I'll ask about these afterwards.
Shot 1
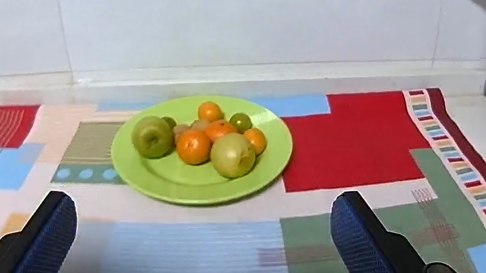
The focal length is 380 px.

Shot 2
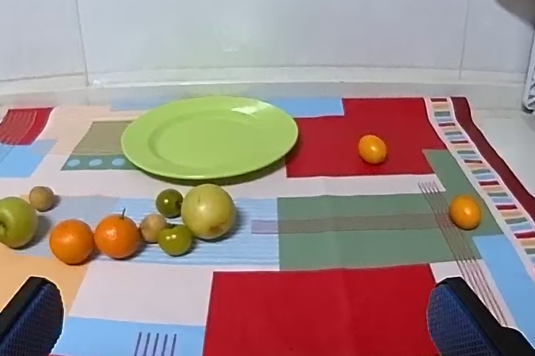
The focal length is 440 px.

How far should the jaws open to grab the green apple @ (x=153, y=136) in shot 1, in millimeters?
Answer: approx. 50mm
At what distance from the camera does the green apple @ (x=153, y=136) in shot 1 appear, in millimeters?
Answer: approx. 435mm
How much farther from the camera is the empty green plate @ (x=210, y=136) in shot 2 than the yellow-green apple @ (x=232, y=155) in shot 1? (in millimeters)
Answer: 180mm
